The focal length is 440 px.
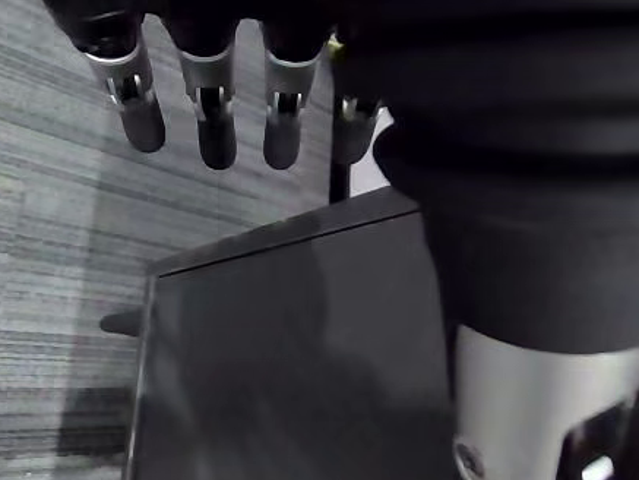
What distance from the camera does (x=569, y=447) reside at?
7.8 centimetres

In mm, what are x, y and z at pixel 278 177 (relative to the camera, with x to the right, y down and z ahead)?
(-85, -128, 899)

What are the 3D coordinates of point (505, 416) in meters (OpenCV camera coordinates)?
(0.032, 0.030, 0.078)

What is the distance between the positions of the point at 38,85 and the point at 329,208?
60.9 centimetres

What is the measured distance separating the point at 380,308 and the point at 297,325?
61mm

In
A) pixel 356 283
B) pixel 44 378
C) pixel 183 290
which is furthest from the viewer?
pixel 44 378

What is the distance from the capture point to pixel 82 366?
2.001 ft

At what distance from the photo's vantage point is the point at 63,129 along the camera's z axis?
0.637m

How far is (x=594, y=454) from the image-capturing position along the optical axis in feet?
0.264

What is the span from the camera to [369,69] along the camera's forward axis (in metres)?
0.060

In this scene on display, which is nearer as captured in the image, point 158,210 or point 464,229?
point 464,229

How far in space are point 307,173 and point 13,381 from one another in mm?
634

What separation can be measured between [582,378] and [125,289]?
685 mm

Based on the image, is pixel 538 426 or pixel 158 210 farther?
pixel 158 210

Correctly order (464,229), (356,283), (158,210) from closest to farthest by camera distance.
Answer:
(464,229) < (356,283) < (158,210)

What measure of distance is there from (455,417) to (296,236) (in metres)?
0.168

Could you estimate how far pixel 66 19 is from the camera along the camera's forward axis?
0.299ft

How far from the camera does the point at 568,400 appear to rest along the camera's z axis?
7.1cm

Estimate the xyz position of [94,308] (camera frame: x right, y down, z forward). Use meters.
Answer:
(-0.328, 0.099, 0.631)

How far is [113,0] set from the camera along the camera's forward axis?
7.3 centimetres

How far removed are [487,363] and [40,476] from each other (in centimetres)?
68.0

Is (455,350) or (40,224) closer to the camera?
(455,350)

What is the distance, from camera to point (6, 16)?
0.603m
